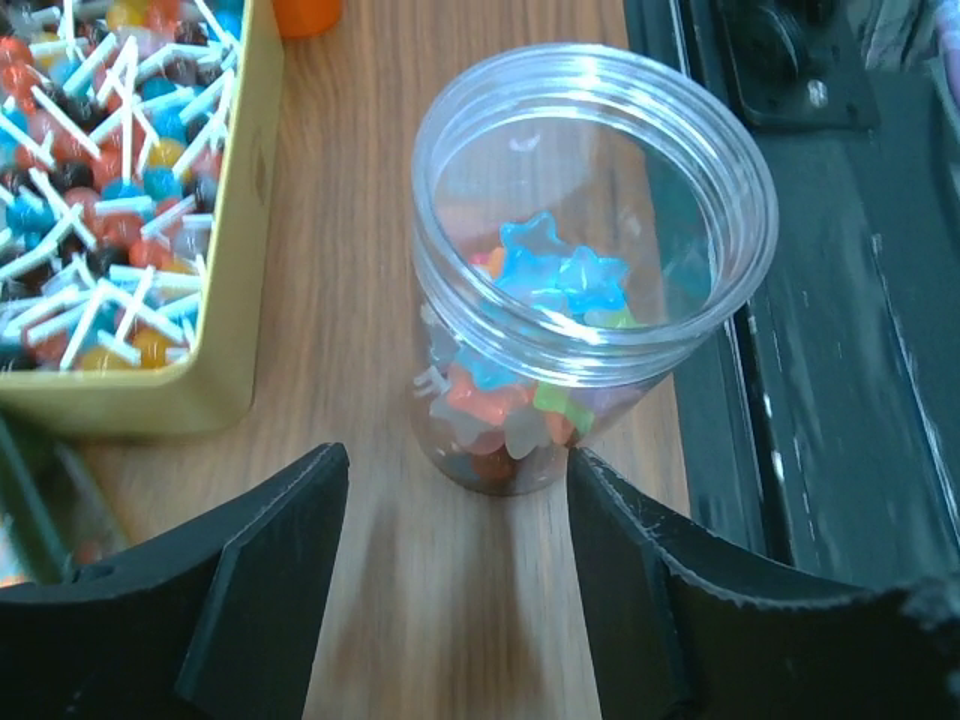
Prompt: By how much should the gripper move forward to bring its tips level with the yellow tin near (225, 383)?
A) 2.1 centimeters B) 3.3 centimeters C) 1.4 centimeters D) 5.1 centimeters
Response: B

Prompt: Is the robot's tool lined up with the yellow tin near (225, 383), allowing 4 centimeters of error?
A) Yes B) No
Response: B

